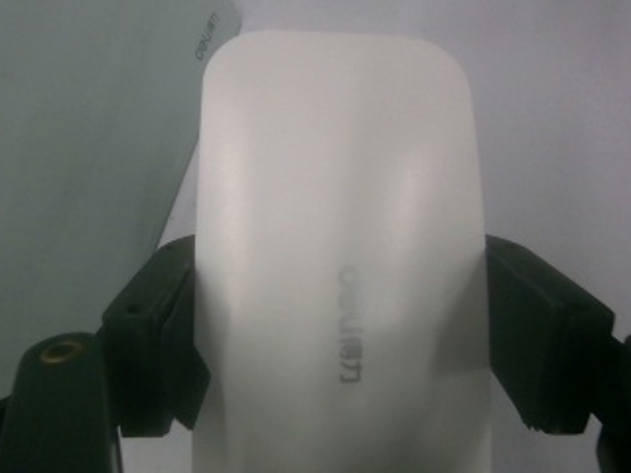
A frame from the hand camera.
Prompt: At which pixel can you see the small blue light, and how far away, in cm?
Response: not found

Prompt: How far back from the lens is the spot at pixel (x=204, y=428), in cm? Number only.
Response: 7.6

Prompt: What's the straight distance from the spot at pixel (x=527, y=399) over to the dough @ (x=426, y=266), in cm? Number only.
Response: dough not found

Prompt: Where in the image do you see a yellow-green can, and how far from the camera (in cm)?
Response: not visible

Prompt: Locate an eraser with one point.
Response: (x=336, y=198)

